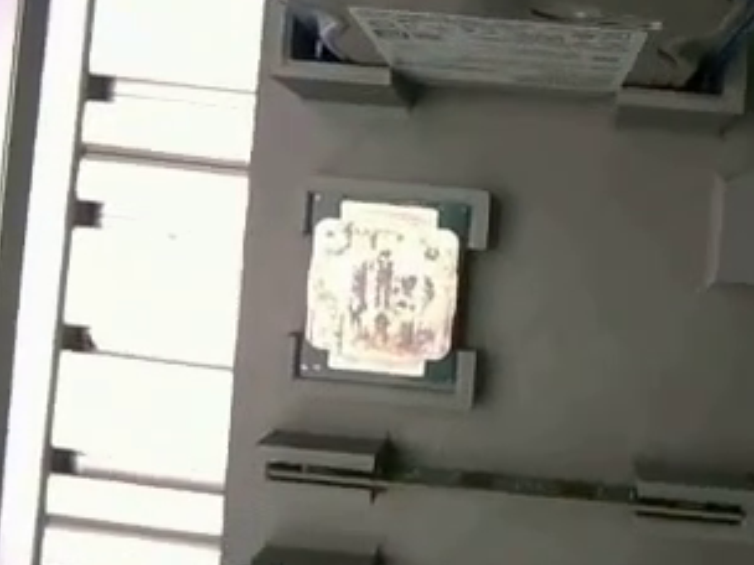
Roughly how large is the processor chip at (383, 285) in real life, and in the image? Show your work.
Real span ~ 4.8 cm
Edges: (375, 372), (391, 204)
Span in the image = sqrt((391 - 375)**2 + (372 - 204)**2) = 169 px
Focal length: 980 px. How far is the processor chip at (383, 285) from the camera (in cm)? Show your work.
Distance = focal length * real span / span in the image = 980 * 4.8 / 169 = 27.8 cm
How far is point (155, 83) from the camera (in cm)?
30.6
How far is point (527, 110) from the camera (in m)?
0.290
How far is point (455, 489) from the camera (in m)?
0.289
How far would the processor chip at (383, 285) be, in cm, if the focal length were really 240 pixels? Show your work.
Distance = focal length * real span / span in the image = 240 * 4.8 / 169 = 6.8 cm
